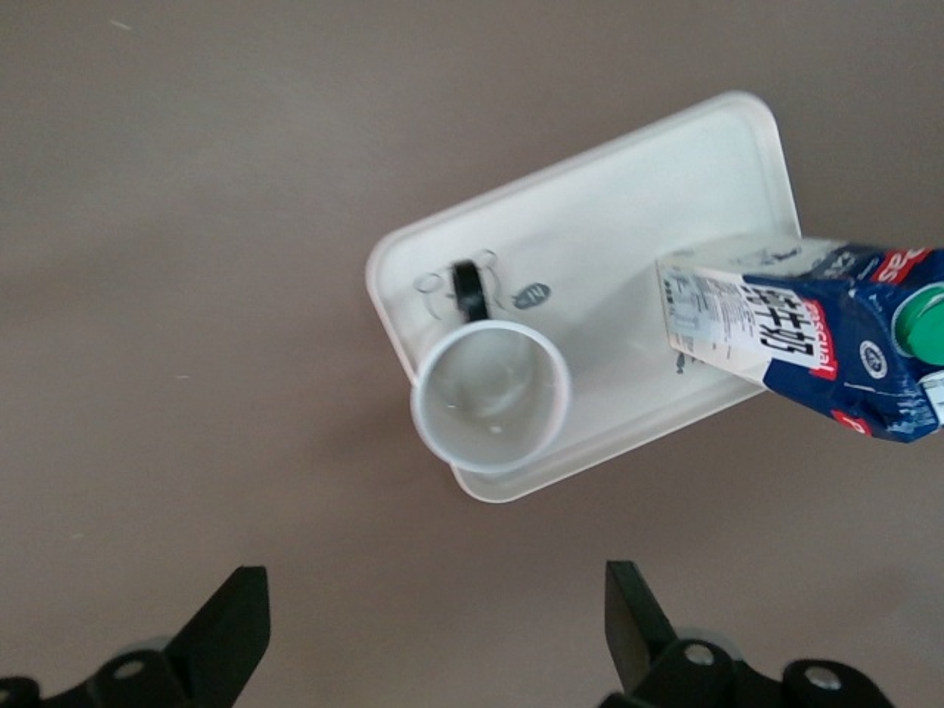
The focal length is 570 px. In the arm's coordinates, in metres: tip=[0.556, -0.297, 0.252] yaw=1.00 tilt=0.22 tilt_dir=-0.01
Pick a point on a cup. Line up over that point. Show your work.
Cup: at (493, 394)
Going straight down, the gripper lands at: (419, 349)
Error right in the image ≈ 0.053 m
Error up in the image ≈ -0.037 m
Image right, in the arm's axes = (cos(yaw), sin(yaw)) = (cos(1.00), sin(1.00)) = (0.540, 0.841)
Image up, in the arm's axes = (-sin(yaw), cos(yaw)) = (-0.841, 0.540)
Move = error right × image right + error up × image up = 0.053 × (0.540, 0.841) + (-0.037) × (-0.841, 0.540) = (0.060, 0.025) m
New position = tip + move = (0.556, -0.297) + (0.060, 0.025) = (0.616, -0.272) m
Length of the move = √(0.060² + 0.025²) = 0.065 m
Lined up before moving (within 0.02 m)? 0.065 ≥ 0.02, so no
